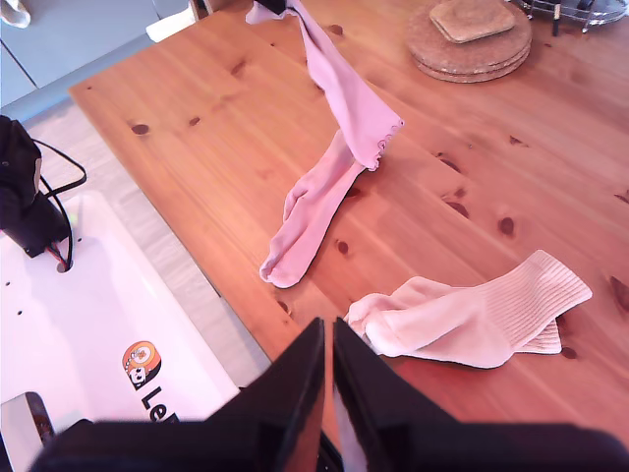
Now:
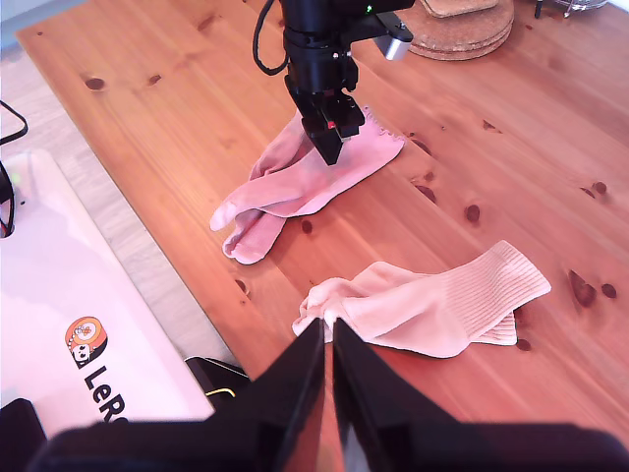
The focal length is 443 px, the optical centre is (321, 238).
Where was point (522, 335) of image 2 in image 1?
[567, 343]
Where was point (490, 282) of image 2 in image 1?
[530, 291]
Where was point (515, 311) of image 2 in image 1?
[557, 319]
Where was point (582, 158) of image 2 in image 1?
[613, 166]
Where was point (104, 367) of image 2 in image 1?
[159, 388]
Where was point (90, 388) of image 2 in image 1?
[147, 408]
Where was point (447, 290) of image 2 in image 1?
[487, 301]
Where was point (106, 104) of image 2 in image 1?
[151, 147]
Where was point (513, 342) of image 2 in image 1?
[558, 350]
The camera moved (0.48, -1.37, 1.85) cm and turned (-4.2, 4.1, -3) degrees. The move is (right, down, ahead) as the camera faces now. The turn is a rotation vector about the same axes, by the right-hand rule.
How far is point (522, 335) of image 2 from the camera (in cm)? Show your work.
In image 1: (567, 343)
Lens distortion: small
Without the rotation = (567, 343) rotated by (4.2, -4.1, 3) degrees = (519, 317)
Disparity in y = 317 - 335 = -18 px
Pixels from centre = 317 - 238 = 79 px
Depth = (focal length * move down - pixels from centre * move ahead) / disparity = (443 * (-1.37) - 79 * 1.85) / (-18) = (-606.91 - 146.15) / (-18) = -753.06 / (-18) = 41.8 cm
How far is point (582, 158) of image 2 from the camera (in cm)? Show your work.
In image 1: (613, 166)
Lens distortion: small
Without the rotation = (613, 166) rotated by (4.2, -4.1, 3) degrees = (577, 150)
Disparity in y = 150 - 158 = -8 px, too small to triangulate
Depth by eye ≈ 52.6 cm
